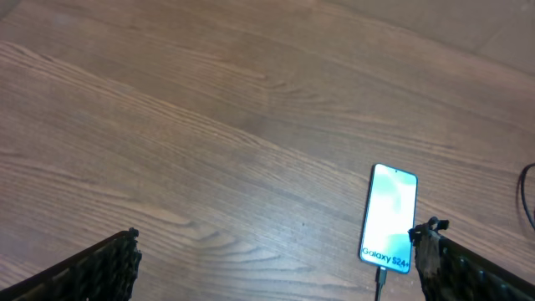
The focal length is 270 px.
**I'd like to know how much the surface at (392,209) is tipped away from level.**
Approx. 1°.

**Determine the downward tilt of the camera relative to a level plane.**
Approx. 67°.

